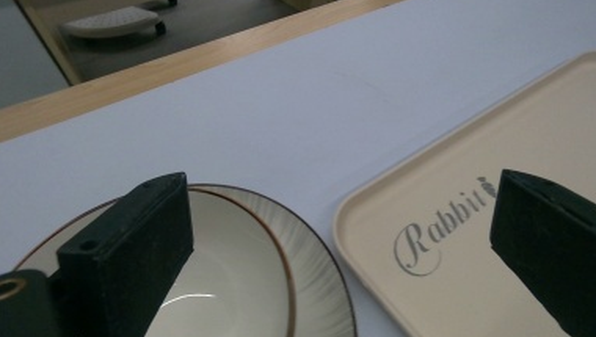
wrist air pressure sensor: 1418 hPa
Question: Tell me how far into the scene the bowl located at (232, 290) sits, measured from the camera. In m, please. Round it.
Answer: Somewhere near 0.20 m.

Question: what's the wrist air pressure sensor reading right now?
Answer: it's reading 1418 hPa.

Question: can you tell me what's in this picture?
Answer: a white tabletop with a wooden edge holds a pale bowl with a brown rim on a dark-rimmed plate, beside a beige tray with lettering on it, with two black gripper fingers in front.

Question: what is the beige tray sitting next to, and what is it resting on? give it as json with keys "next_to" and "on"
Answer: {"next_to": "a bowl and plate", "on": "a white table"}

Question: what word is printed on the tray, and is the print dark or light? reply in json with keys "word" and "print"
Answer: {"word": "Rabbit", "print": "dark"}

